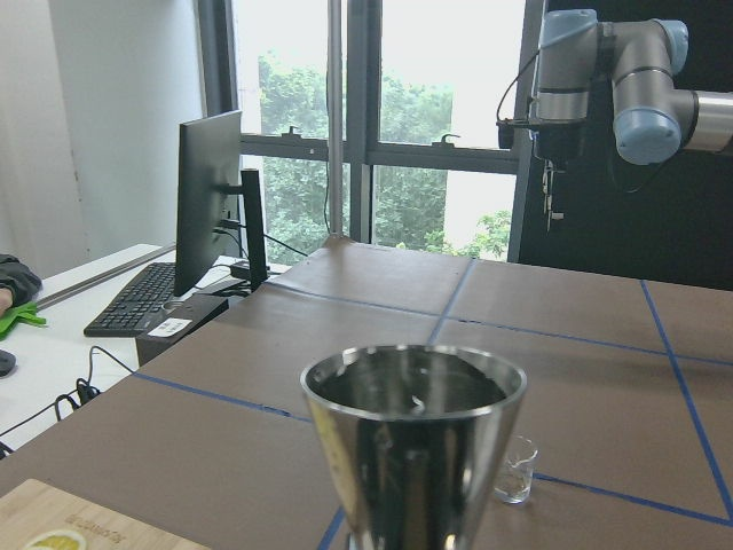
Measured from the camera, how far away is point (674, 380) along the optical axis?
0.836 metres

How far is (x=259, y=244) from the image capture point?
123.5cm

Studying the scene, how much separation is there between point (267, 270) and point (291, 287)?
161mm

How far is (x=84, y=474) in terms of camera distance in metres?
0.601

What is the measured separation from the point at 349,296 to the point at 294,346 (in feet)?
0.819

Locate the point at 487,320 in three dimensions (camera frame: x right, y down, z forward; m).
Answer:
(0.231, 0.081, 1.026)

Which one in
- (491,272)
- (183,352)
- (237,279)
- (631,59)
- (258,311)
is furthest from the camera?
(237,279)

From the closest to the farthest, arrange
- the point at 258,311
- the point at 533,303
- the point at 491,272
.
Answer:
the point at 258,311 < the point at 533,303 < the point at 491,272

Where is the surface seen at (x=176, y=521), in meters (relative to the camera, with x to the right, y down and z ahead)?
(-0.194, 0.249, 0.543)

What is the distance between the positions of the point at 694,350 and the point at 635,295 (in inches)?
10.12

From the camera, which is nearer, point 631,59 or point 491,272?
point 631,59

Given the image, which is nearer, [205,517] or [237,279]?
[205,517]

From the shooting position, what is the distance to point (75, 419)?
0.694 meters

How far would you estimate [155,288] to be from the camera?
1.343 meters

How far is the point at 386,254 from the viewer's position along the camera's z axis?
139.5 cm

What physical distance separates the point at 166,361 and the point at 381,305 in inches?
16.90

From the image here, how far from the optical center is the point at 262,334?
944 millimetres

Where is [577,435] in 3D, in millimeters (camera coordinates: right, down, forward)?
(276, 207, 697)

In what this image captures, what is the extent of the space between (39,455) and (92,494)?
0.109 metres

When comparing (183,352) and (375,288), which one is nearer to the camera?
(183,352)

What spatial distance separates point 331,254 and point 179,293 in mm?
472

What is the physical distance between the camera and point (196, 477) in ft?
1.987

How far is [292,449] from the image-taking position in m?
0.655
